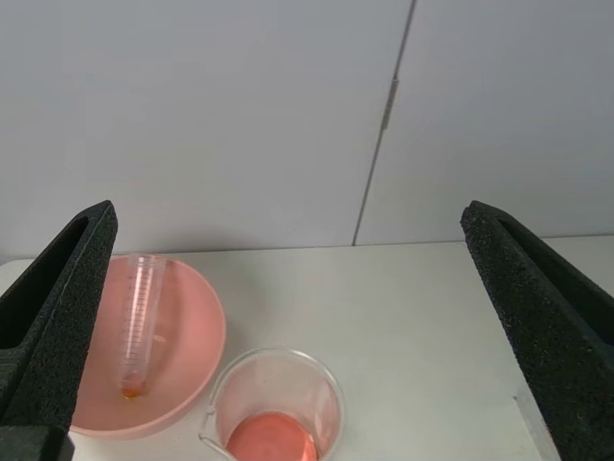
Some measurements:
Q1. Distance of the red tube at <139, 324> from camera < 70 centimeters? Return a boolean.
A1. true

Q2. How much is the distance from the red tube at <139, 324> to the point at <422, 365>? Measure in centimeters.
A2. 25.7 centimeters

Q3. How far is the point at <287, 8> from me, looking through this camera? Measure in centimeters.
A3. 29.8 centimeters

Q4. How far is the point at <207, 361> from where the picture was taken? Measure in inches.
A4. 13.3 inches

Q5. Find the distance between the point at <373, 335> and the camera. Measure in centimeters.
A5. 43.1 centimeters

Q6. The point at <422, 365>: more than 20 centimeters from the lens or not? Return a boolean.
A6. true

